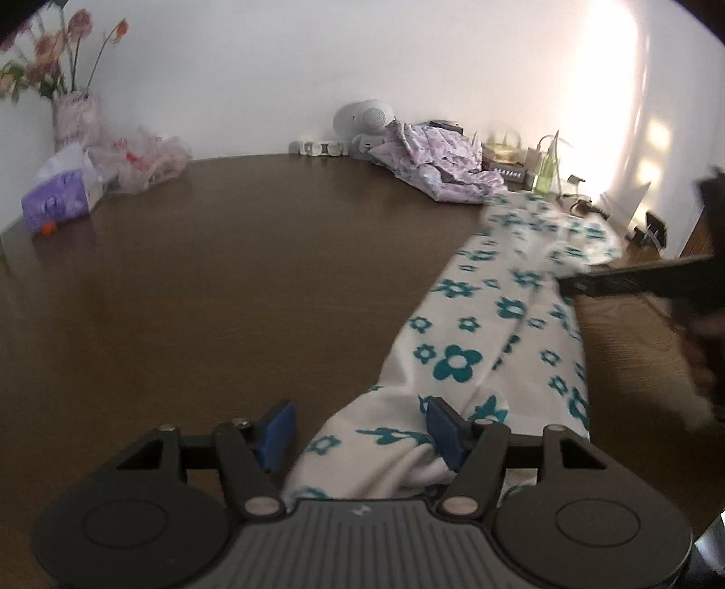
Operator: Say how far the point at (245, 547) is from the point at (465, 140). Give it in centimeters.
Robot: ~64.4 centimetres
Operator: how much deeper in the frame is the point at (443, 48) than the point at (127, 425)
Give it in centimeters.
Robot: ~37.4 centimetres
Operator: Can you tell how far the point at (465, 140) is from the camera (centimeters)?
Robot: ~52.7 centimetres
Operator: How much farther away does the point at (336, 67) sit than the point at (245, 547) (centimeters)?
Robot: ~49.4 centimetres
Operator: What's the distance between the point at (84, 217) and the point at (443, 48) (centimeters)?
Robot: ~75.6 centimetres
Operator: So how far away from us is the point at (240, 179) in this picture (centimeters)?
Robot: ~48.6 centimetres
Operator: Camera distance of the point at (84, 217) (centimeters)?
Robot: ~37.4 centimetres
